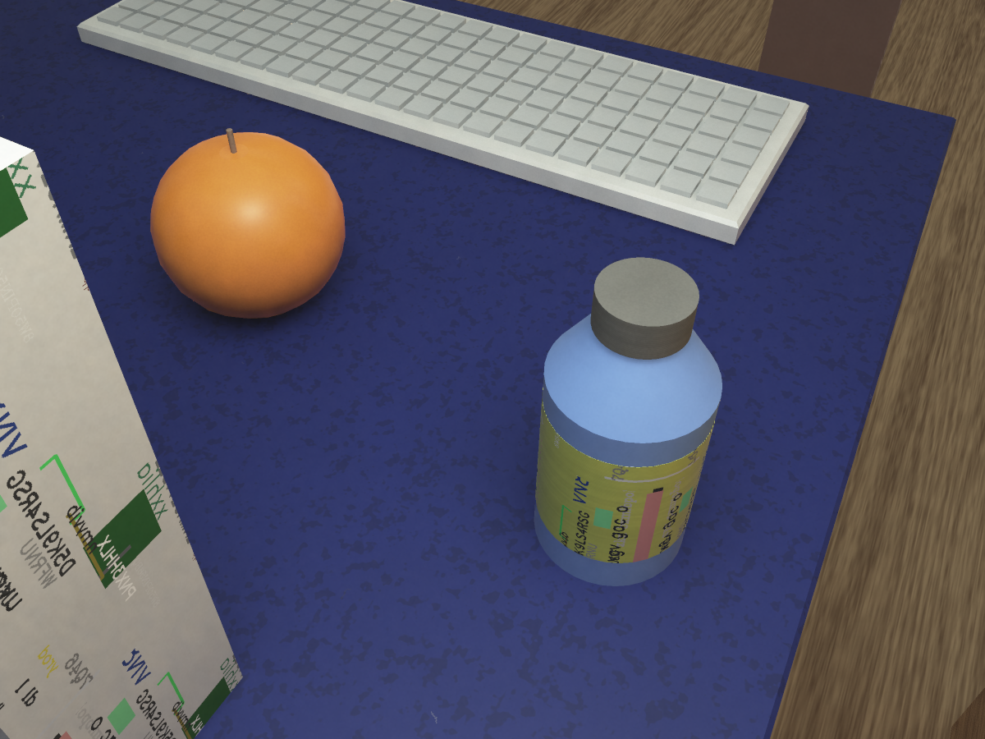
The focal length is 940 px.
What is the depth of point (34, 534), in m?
0.20
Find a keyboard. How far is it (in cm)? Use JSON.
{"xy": [483, 98], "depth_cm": 53.0}
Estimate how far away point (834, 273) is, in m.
0.45
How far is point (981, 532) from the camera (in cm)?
111.7
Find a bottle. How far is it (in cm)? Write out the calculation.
Pixel: (625, 426)
Edge pixels: (541, 415), (712, 428)
Size in the image = √((712 − 541)² + (428 − 415)²) = 171 px
Actual size ≈ 5.3 cm
Distance from the camera = focal length × actual size ÷ size in the image = 940 × 5.3 ÷ 171 = 29.1 cm
